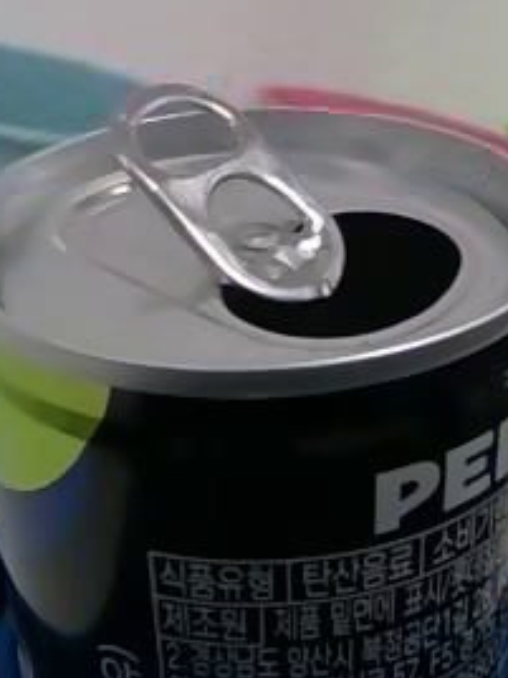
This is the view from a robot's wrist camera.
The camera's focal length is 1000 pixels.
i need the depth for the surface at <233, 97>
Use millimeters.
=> 562
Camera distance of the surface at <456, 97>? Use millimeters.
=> 640
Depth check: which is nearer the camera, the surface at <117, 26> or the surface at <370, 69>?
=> surface at <117, 26>
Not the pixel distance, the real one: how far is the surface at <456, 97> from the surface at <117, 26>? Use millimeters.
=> 245
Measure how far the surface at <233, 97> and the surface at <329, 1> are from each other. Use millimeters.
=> 81
